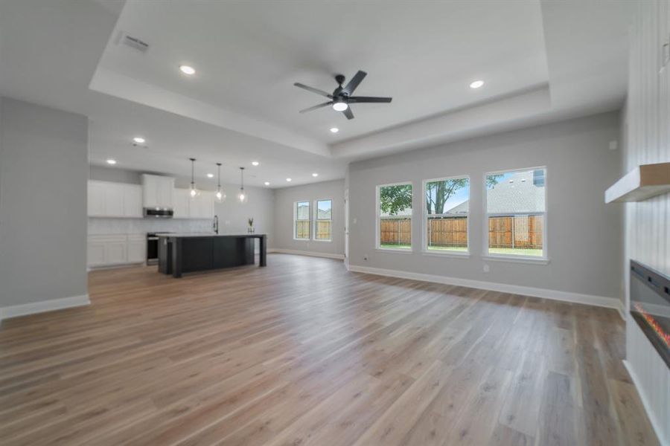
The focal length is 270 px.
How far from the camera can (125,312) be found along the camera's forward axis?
3467 mm

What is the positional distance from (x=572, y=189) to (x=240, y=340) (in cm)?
501

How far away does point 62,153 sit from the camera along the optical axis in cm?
366

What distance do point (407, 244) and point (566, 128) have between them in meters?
3.29

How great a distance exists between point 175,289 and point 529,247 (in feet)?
20.0

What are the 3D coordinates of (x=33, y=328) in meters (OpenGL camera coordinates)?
(-3.27, -1.15, -2.91)

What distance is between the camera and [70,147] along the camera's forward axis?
12.2 feet

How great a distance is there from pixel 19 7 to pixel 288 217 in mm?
9144

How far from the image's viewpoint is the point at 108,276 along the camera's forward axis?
5.97 metres

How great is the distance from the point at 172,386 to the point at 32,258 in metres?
3.23

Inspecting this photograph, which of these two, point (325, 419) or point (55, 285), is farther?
point (55, 285)

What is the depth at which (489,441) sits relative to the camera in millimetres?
1438

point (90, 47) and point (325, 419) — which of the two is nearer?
point (325, 419)

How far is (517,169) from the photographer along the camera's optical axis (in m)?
4.54

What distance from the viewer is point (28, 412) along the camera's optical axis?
163 cm

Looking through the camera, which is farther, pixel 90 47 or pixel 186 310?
pixel 186 310

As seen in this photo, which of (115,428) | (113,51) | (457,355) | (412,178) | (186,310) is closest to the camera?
(115,428)

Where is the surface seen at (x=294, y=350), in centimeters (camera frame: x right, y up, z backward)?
(-37, -117, -246)

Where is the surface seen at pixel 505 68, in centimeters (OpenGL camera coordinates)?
(203, 184, -320)

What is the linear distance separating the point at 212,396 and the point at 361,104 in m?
3.99

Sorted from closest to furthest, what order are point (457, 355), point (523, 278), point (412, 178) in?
point (457, 355)
point (523, 278)
point (412, 178)

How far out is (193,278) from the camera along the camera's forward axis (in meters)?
5.73

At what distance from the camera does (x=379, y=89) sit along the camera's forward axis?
3.70 m
